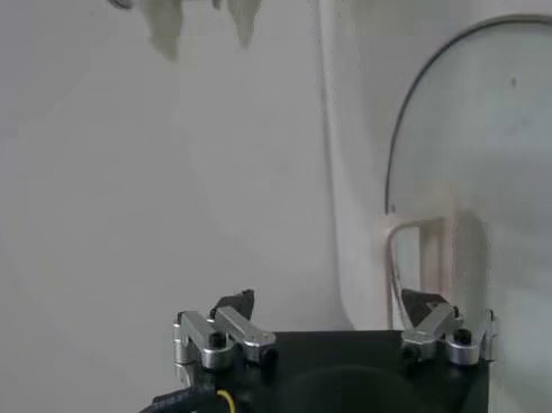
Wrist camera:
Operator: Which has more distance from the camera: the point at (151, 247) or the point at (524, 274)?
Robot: The point at (151, 247)
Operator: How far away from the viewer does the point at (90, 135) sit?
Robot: Around 56.2 centimetres
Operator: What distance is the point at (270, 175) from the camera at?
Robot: Around 59.7 centimetres
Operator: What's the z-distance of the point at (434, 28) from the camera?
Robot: Around 24.8 centimetres
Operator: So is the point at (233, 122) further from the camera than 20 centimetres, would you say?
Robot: Yes
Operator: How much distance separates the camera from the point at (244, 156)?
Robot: Around 58.8 centimetres
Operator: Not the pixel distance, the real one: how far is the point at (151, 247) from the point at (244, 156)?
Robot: Around 20.7 centimetres
